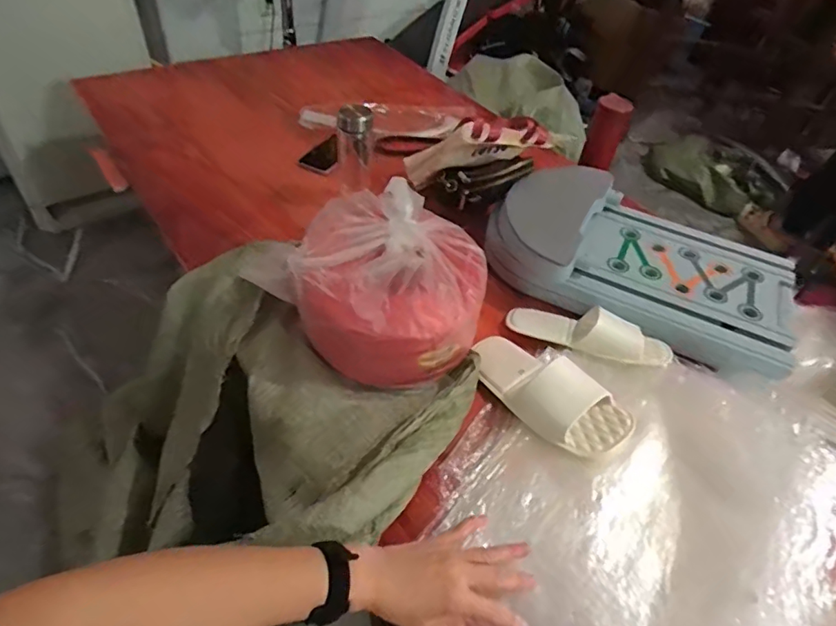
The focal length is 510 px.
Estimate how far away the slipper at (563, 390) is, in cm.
71.2
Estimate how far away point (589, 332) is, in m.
0.787
